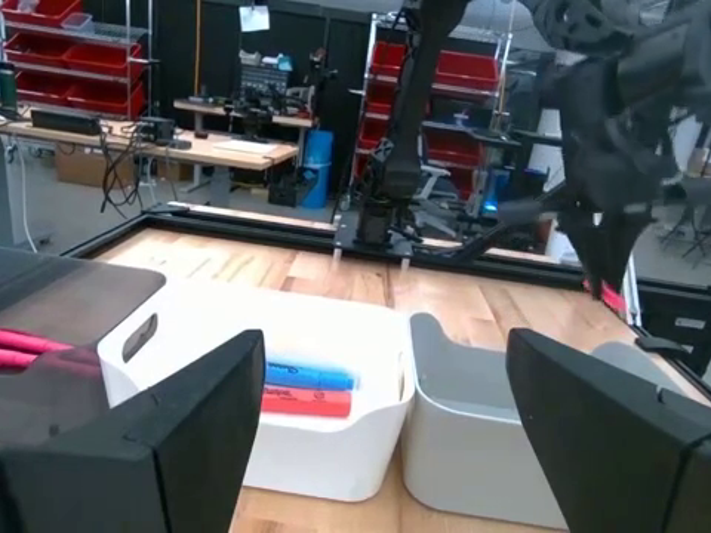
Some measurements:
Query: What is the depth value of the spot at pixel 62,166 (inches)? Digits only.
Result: 140.5
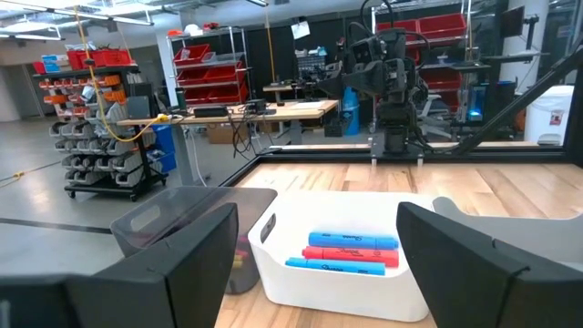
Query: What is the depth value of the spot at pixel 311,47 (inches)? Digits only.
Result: 147.5
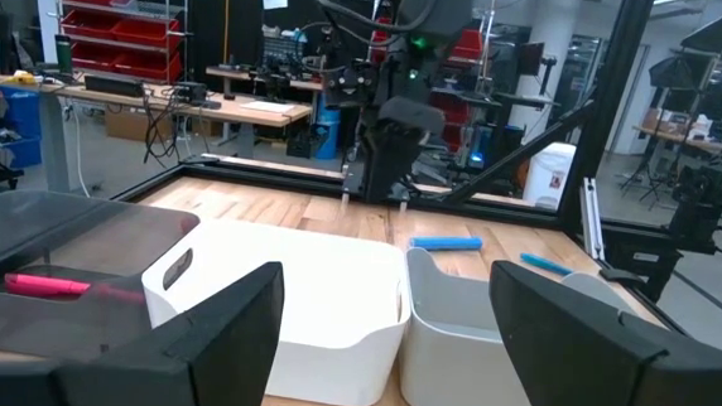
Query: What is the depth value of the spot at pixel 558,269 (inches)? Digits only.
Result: 23.9
